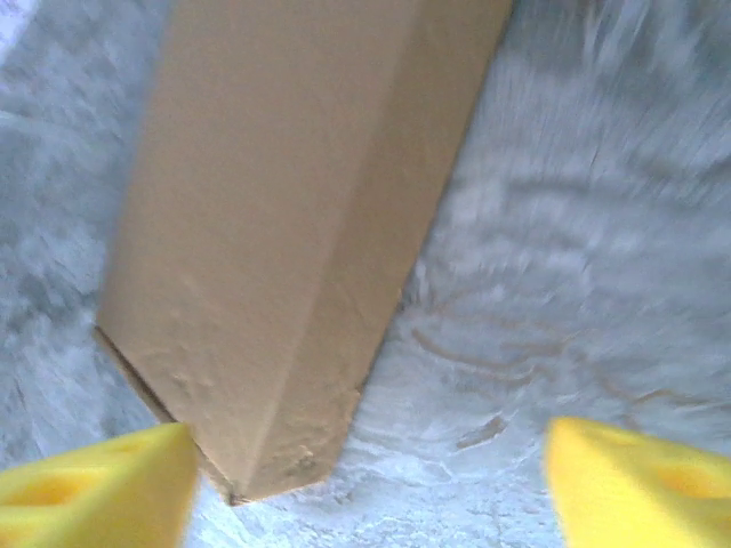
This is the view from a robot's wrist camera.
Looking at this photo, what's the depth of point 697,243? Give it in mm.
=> approximately 137 mm
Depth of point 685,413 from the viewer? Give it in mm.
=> approximately 136 mm
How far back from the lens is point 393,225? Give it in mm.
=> approximately 178 mm
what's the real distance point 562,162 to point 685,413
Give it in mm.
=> approximately 92 mm
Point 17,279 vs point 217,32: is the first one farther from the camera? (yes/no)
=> yes
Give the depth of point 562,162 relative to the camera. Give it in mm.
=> approximately 162 mm
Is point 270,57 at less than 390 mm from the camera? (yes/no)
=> yes
